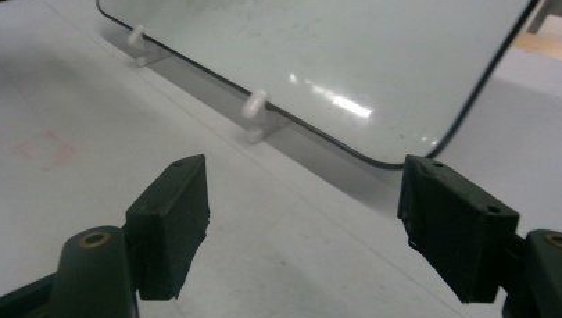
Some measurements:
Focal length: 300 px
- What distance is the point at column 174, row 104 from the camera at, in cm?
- 26.3cm
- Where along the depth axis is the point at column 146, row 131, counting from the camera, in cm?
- 24.0cm
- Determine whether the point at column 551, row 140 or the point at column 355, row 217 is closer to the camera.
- The point at column 355, row 217
